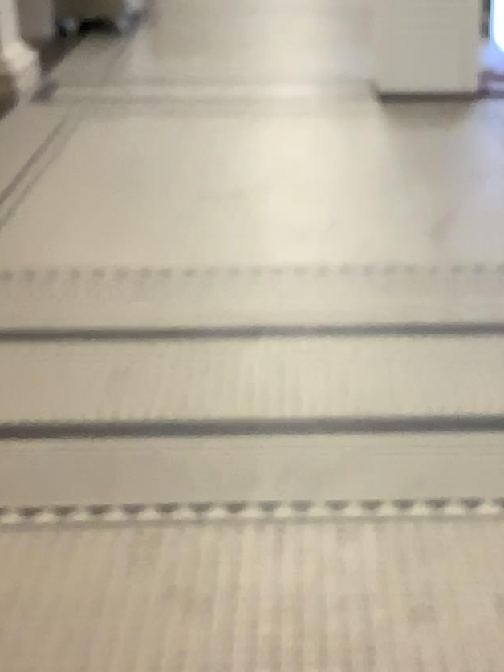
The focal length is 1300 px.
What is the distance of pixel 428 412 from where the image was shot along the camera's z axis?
11.3 feet

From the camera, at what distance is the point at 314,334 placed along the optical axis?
4010 mm

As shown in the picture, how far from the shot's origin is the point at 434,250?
472cm

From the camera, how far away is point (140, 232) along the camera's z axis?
4.99m

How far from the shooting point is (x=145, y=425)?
135 inches

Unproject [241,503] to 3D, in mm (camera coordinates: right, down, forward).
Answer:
(-22, 384, 3012)

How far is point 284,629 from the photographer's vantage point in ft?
8.28

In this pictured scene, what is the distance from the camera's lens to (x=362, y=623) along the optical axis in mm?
2530

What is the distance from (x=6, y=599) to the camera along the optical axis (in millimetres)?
2661

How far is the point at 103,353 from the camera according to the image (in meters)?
3.91
